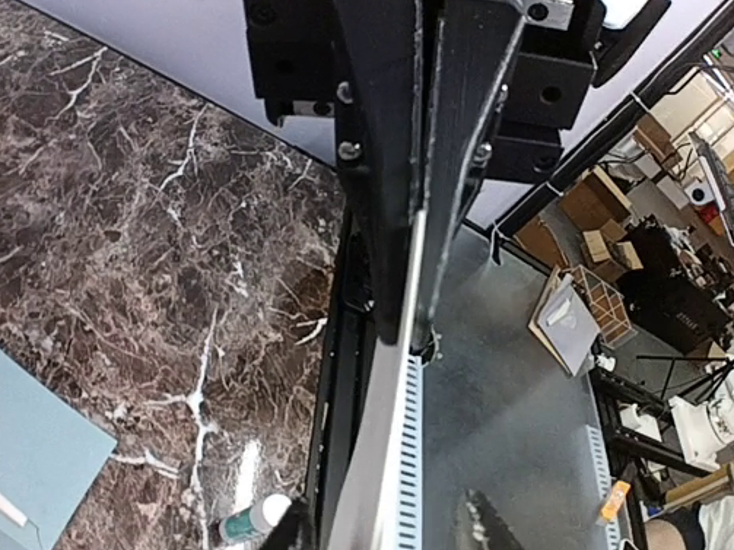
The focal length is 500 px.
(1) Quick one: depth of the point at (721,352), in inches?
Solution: Approximately 138 inches.
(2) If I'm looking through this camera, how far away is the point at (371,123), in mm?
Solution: 99 millimeters from the camera.
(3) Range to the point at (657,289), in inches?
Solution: About 120 inches.
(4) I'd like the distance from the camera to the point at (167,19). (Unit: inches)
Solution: Close to 24 inches.
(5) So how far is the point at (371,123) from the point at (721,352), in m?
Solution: My estimate is 4.60 meters.
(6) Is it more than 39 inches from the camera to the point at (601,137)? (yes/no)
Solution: no
